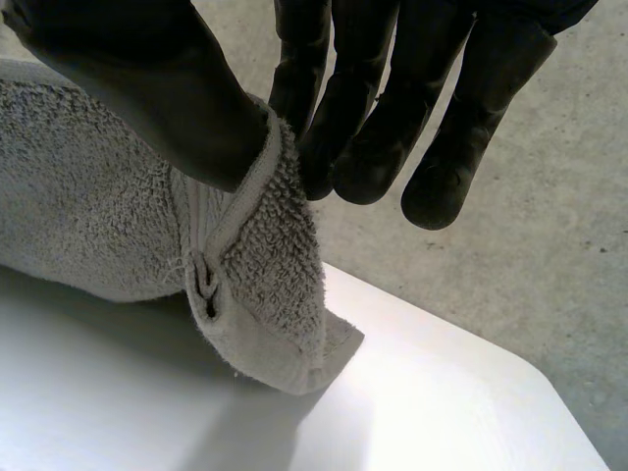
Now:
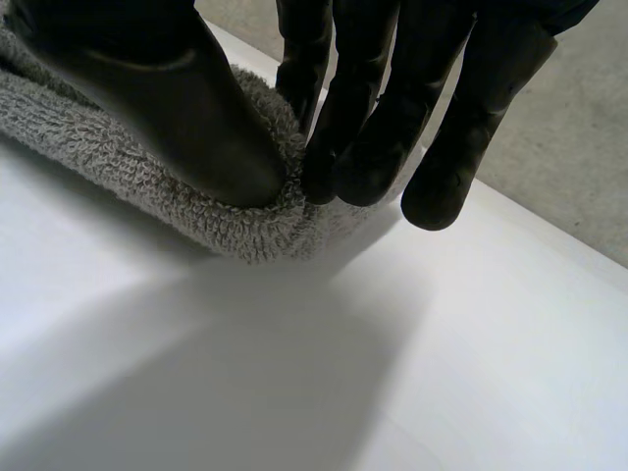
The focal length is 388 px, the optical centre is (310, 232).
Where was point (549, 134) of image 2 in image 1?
[366, 218]
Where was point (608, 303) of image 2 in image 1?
[418, 359]
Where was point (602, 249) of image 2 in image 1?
[423, 305]
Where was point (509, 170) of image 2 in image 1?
[342, 249]
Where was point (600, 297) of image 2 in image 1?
[411, 356]
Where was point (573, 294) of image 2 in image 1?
[388, 359]
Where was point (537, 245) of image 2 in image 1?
[363, 317]
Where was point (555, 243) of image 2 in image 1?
[381, 311]
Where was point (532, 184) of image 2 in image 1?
[361, 259]
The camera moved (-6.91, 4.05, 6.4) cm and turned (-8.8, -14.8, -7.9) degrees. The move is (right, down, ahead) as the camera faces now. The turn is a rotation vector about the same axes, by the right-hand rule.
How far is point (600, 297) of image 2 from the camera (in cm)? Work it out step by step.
Match in image 1: (411, 356)
Lens distortion: small
Without the rotation = (411, 356) rotated by (8.8, 14.8, 7.9) degrees = (505, 322)
Shift in x = 505 − 600 = -95 px
Pixels from centre = 505 − 310 = 195 px
Depth = (focal length × move right − pixels from centre × move ahead) ÷ shift = (388 × (-6.91) − 195 × 6.4) ÷ (-95) = (-2681.08 − 1248) ÷ (-95) = -3929.08 ÷ (-95) = 41.4 cm
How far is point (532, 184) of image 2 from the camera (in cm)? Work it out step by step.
Match in image 1: (361, 259)
Lens distortion: small
Without the rotation = (361, 259) rotated by (8.8, 14.8, 7.9) degrees = (468, 213)
Shift in x = 468 − 532 = -64 px
Pixels from centre = 468 − 310 = 158 px
Depth = (focal length × move right − pixels from centre × move ahead) ÷ shift = (388 × (-6.91) − 158 × 6.4) ÷ (-64) = (-2681.08 − 1011.2) ÷ (-64) = -3692.28 ÷ (-64) = 57.7 cm
